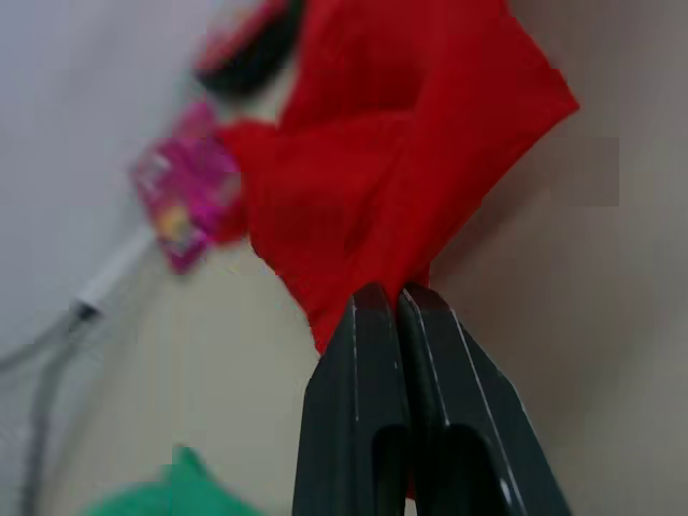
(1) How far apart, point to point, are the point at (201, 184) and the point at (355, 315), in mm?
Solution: Around 422 mm, point to point.
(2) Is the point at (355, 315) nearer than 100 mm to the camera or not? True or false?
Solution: true
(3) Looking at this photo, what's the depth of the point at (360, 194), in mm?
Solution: It's roughly 139 mm from the lens.
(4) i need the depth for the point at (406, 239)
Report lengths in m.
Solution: I'd say 0.090 m.
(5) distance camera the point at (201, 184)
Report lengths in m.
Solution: The camera is 0.456 m from the point at (201, 184).
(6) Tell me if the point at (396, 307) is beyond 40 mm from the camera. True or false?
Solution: true
